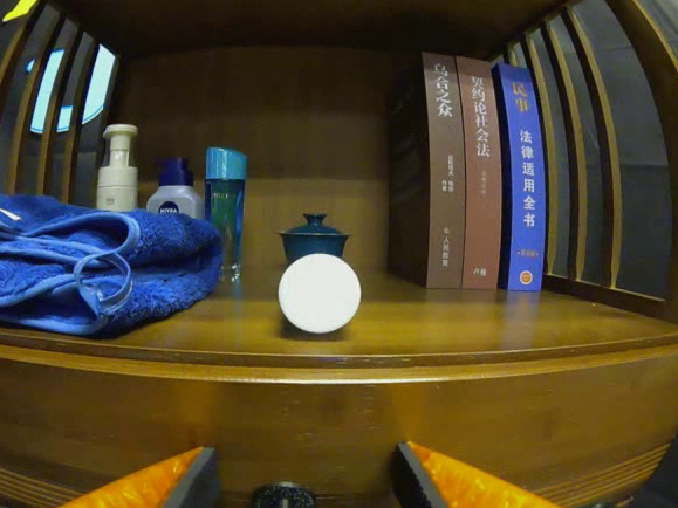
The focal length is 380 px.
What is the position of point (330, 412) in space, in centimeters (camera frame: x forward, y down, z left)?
(12.3, 6.3, 0.2)

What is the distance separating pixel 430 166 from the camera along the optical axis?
331mm

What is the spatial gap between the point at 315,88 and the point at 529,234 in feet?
1.11

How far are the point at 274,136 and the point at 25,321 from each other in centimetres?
39.9

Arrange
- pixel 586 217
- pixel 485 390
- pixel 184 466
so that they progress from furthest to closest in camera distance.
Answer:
1. pixel 586 217
2. pixel 485 390
3. pixel 184 466

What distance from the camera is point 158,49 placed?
16.96 inches

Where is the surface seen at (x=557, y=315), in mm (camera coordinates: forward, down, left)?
(225, 42, -148)

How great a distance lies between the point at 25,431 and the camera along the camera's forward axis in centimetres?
10.8

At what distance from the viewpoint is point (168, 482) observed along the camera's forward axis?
0.09 meters

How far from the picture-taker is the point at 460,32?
1.309ft

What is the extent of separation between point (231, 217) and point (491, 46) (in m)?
0.43

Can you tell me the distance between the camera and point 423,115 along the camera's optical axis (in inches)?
13.46

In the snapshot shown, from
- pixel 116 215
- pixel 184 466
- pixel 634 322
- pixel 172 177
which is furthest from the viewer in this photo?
pixel 172 177

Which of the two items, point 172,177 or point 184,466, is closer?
point 184,466

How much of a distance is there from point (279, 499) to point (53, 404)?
10.1cm

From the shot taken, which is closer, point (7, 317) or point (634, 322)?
point (7, 317)

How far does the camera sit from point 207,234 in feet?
0.87

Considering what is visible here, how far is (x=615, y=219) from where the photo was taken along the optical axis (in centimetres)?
26.1

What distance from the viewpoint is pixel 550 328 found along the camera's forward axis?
0.614 feet

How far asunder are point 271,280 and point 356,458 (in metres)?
0.25

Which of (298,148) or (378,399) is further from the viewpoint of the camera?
(298,148)

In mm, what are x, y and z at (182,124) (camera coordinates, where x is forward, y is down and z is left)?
(452, -203, 201)

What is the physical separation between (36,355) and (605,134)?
420 millimetres
